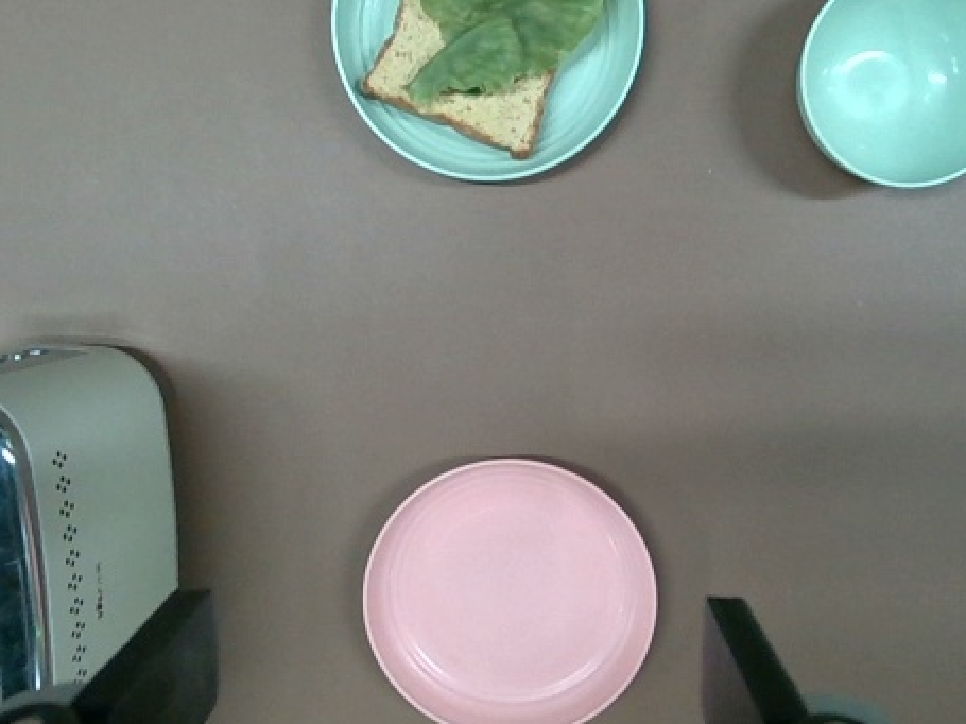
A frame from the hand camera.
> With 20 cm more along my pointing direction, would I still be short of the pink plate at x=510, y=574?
Yes.
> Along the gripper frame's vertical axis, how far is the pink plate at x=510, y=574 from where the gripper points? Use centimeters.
down: 14.3
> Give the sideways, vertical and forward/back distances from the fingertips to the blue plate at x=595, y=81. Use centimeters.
right: 6.2; up: 19.0; forward: 38.7
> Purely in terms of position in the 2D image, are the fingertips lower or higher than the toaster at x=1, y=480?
Lower.
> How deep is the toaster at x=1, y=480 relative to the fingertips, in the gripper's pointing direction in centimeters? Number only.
22.5
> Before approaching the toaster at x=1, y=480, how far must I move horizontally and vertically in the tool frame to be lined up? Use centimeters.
left: 23.6; down: 3.0
